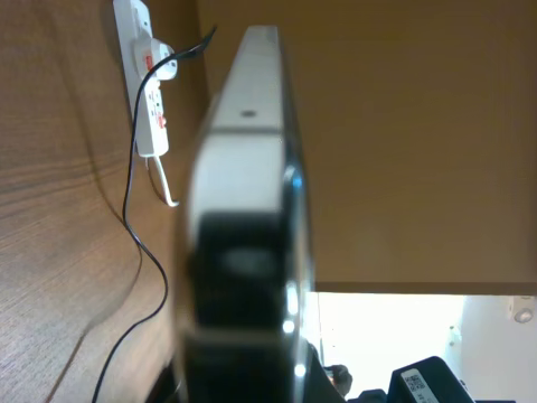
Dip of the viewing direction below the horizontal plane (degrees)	8
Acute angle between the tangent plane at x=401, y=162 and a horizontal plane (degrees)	86
